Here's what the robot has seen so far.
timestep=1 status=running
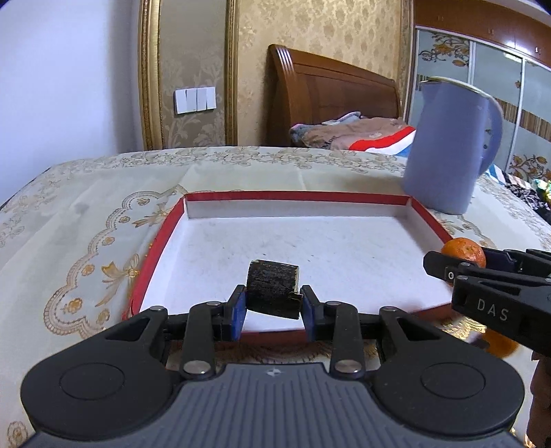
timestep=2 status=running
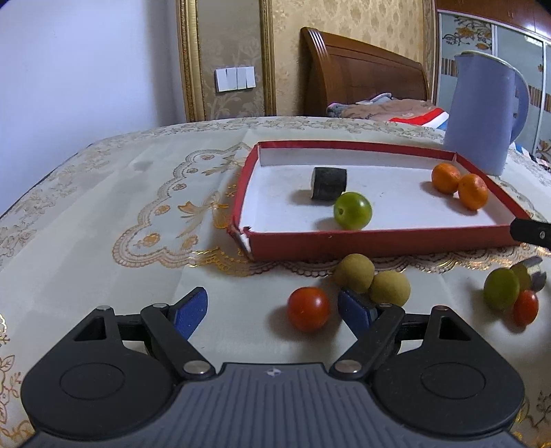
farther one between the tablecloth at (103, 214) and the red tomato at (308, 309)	tablecloth
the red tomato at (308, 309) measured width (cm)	2.7
